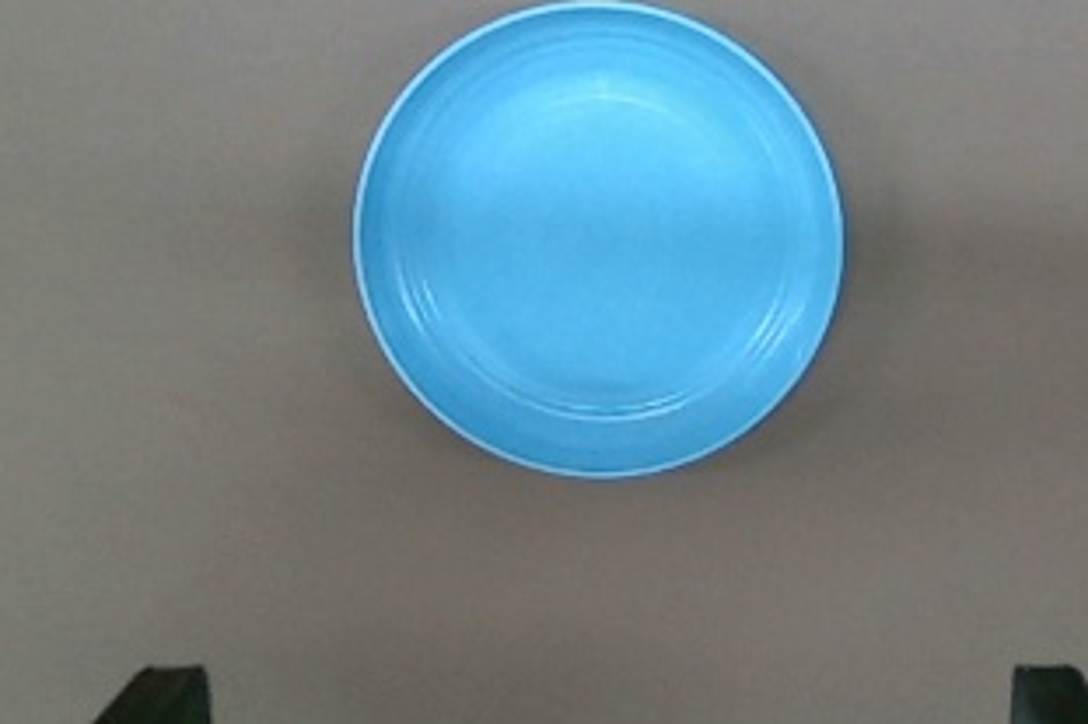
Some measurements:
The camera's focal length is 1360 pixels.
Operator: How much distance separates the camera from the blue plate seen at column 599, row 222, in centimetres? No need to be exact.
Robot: 57 centimetres
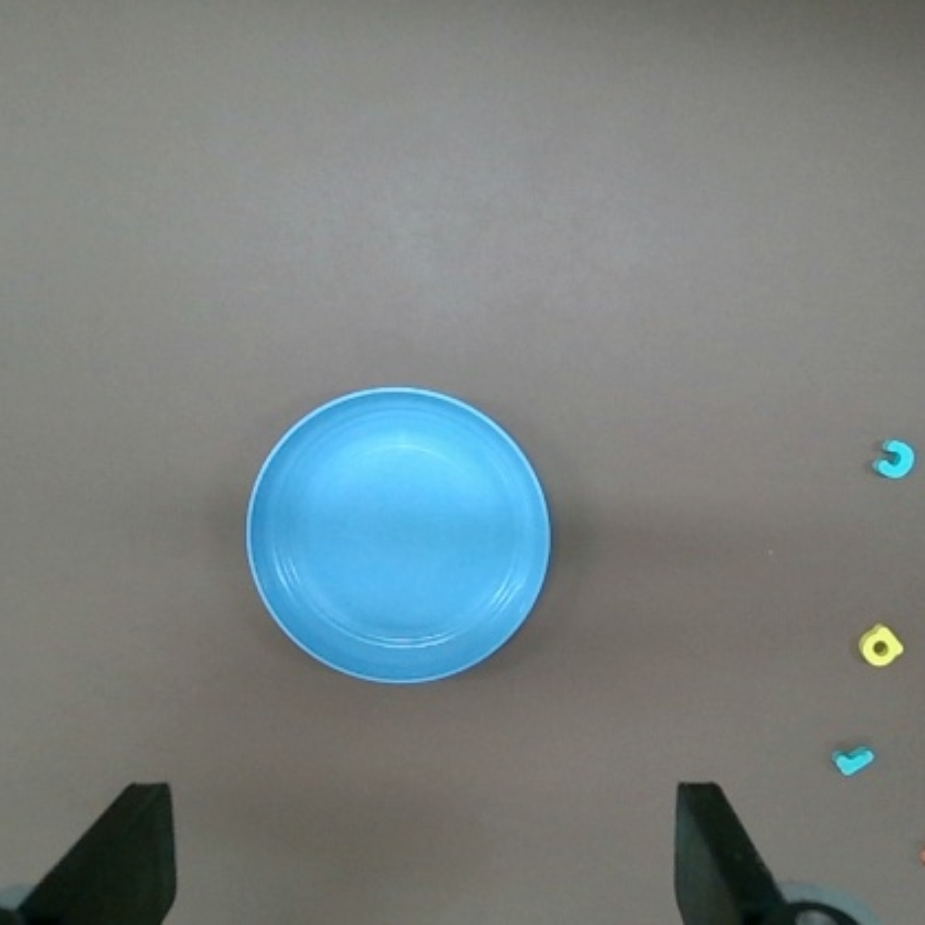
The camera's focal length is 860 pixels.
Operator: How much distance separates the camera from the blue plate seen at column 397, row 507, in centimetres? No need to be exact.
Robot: 58 centimetres
